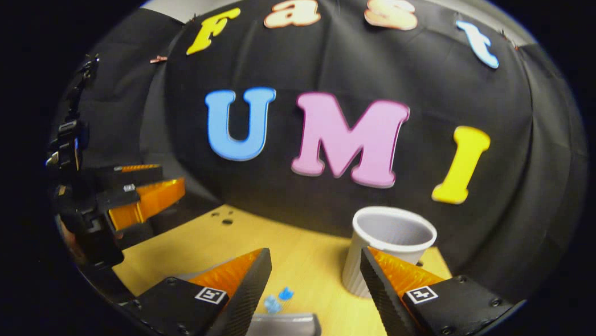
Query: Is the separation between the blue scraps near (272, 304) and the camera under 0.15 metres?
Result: No
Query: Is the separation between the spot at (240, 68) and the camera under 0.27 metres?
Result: No
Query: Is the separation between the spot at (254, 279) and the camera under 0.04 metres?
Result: No
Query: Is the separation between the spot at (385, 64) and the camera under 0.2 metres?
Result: No
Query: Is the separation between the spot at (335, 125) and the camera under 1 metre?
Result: Yes
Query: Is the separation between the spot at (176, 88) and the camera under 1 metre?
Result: Yes
